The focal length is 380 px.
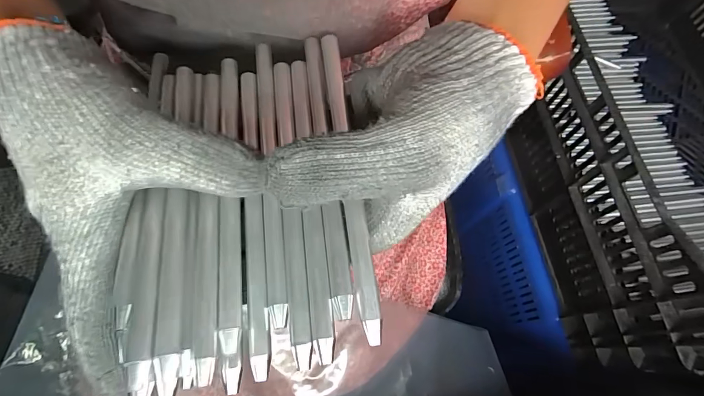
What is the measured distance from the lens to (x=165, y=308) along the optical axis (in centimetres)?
14.6

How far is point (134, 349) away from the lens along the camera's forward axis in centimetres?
13.7

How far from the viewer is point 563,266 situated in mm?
514

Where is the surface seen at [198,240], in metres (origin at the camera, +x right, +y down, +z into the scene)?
(-0.065, 0.018, 0.162)

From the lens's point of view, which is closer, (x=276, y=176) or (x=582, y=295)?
(x=276, y=176)

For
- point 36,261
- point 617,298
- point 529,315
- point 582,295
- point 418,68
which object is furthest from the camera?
point 36,261

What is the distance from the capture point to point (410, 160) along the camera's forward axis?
0.132 m

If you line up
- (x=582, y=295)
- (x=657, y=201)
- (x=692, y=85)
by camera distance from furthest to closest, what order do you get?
(x=692, y=85) → (x=582, y=295) → (x=657, y=201)

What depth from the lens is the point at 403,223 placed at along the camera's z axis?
0.167m

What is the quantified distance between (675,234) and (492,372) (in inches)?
8.73

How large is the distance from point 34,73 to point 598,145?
1.554 ft

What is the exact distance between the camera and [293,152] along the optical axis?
0.464ft

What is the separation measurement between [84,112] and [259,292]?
0.096m

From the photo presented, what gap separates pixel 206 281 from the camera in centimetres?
15.5

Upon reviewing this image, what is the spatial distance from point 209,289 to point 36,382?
234 millimetres

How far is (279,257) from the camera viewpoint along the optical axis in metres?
0.165

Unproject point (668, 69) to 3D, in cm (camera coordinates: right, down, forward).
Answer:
(56.7, -23.0, 68.9)

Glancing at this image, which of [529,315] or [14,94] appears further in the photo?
[529,315]

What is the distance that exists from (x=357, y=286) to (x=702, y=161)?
74.2 cm

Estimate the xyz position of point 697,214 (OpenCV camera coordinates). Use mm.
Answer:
(427, 21, 475)

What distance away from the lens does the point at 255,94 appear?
0.203m

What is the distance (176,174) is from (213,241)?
1.24 inches

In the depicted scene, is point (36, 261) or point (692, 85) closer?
point (692, 85)
